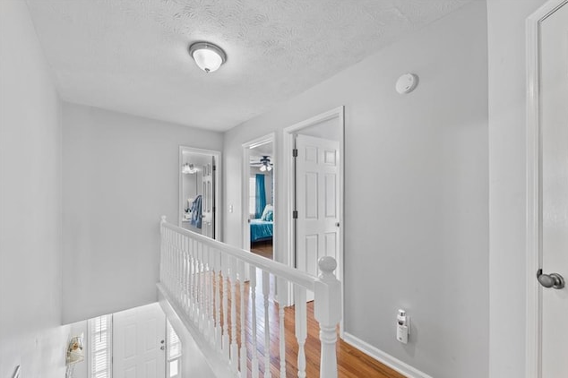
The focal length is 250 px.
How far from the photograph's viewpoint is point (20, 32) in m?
1.38

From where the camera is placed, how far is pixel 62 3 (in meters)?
1.46

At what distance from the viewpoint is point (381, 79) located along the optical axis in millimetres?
1886

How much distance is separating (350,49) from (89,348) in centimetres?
529

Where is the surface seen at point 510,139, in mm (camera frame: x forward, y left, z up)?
(1127, -1036, 228)

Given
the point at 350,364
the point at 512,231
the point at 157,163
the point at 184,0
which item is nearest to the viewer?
the point at 512,231

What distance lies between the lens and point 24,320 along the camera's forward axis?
1.52 m

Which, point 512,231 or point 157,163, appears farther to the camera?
point 157,163

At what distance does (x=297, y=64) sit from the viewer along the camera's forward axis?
2.09m

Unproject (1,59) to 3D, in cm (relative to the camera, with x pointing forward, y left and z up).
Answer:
(115, 131, 60)

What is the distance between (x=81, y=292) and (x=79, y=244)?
1.86 feet

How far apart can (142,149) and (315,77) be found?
2.52 meters

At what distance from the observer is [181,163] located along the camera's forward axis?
3673 mm

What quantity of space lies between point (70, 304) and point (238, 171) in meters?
2.55

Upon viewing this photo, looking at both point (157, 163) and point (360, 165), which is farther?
point (157, 163)

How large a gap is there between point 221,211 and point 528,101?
376 centimetres

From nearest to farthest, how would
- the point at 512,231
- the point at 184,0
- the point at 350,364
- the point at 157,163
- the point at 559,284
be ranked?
the point at 559,284 → the point at 512,231 → the point at 184,0 → the point at 350,364 → the point at 157,163

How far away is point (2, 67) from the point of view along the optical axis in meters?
1.16

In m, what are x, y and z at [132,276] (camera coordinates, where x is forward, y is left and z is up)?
(3.25, 2.00, -1.15)

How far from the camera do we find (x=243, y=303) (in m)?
1.49

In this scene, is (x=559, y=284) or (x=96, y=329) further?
(x=96, y=329)

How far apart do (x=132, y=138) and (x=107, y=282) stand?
1.86 metres

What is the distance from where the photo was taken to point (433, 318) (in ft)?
5.07
